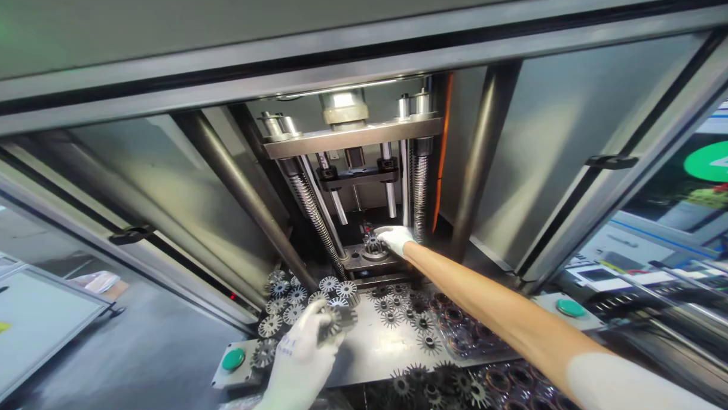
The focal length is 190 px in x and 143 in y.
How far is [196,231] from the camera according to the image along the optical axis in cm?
39.5

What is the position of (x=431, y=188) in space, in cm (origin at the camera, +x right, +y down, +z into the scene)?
(18.3, -6.1, 52.3)

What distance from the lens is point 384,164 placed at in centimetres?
35.5

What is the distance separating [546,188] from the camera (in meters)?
0.416

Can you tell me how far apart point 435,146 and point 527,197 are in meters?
0.268

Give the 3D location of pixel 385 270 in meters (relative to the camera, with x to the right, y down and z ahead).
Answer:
(0.062, 0.261, 0.578)

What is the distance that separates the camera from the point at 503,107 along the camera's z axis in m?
0.245

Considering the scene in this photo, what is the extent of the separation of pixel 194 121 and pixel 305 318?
0.387 meters

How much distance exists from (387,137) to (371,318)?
0.558 m

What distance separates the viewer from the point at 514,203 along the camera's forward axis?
0.504 metres

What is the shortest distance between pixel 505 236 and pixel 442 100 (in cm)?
50.7

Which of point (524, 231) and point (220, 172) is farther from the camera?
point (524, 231)

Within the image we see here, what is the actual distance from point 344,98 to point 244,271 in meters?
0.636

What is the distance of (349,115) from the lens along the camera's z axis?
0.268 metres

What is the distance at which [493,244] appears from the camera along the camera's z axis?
63.7 cm

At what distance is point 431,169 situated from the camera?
0.481 metres

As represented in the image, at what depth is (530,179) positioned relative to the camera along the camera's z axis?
43.9cm

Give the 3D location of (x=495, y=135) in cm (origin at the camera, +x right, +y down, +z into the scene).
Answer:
(18.4, -13.0, 27.3)

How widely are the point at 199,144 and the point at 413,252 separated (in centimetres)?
41.0
